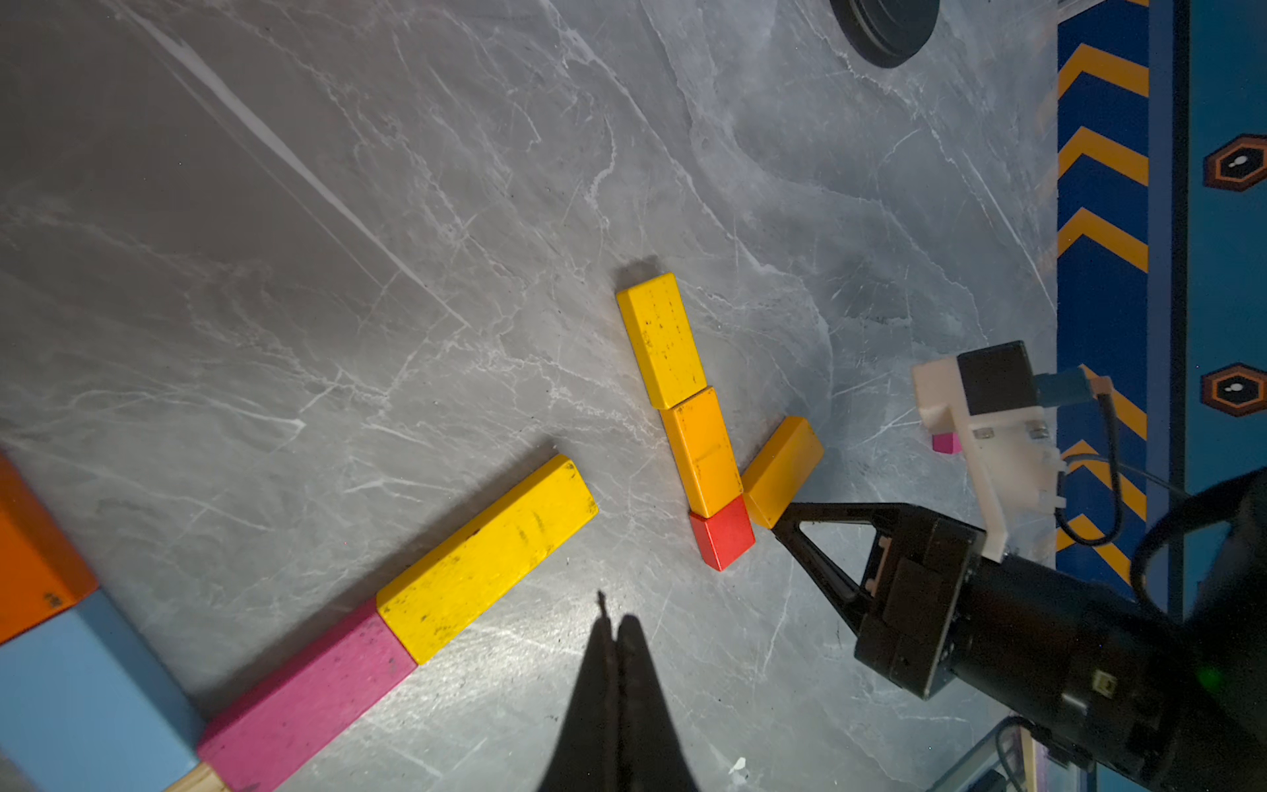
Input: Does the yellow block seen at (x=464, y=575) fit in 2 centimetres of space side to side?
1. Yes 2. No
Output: 2
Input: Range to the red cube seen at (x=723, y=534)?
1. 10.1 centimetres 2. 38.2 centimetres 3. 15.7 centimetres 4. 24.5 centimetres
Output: 4
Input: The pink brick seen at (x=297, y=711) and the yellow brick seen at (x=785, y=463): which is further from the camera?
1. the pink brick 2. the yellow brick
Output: 2
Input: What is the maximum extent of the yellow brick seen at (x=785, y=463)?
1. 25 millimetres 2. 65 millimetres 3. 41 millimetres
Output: 2
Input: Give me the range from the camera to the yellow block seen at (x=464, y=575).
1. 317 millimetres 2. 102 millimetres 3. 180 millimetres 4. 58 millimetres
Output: 3
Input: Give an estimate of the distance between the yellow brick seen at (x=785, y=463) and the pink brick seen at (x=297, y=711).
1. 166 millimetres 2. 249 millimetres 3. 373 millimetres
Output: 2
